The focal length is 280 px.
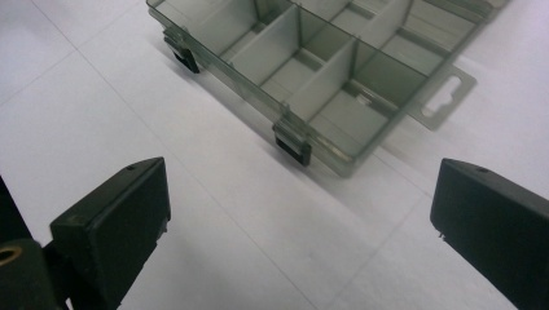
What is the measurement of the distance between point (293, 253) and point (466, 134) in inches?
5.23

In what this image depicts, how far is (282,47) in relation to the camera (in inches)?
7.97

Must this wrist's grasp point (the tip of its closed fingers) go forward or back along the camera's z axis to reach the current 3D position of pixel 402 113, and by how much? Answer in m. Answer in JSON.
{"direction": "forward", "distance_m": 0.036}

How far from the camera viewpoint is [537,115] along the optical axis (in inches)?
6.95

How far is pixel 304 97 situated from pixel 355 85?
5.4cm

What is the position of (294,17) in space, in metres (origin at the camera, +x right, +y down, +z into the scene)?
(0.014, -0.093, 0.189)

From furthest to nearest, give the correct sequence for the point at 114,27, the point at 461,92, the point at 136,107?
the point at 114,27 → the point at 136,107 → the point at 461,92

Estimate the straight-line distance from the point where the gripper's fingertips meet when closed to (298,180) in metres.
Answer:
0.071

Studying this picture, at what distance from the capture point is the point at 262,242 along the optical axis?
0.170 meters

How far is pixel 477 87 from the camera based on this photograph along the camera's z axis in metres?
0.190

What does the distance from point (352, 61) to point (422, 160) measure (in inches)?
3.05

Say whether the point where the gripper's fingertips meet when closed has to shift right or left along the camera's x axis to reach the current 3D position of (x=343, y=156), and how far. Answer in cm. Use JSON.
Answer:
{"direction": "right", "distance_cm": 2.6}

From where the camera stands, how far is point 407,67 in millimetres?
159

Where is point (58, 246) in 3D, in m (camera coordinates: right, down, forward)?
(-0.044, 0.019, 0.058)

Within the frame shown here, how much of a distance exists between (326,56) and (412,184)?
0.349ft

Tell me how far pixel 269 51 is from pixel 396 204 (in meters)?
0.130

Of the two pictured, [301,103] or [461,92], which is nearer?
[301,103]

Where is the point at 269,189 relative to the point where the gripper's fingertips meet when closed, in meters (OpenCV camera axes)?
(-0.011, 0.016, 0.070)

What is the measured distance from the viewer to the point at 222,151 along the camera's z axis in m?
0.198

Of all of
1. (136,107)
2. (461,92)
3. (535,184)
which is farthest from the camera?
(136,107)

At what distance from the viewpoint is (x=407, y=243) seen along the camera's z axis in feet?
0.521

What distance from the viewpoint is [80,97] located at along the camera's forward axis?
0.237m

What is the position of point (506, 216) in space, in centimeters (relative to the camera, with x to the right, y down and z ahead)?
(5.7, 1.5, 6.8)

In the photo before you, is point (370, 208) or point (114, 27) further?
point (114, 27)

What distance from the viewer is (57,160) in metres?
0.215

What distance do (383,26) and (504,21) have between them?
9.9 centimetres

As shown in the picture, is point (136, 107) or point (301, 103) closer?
point (301, 103)
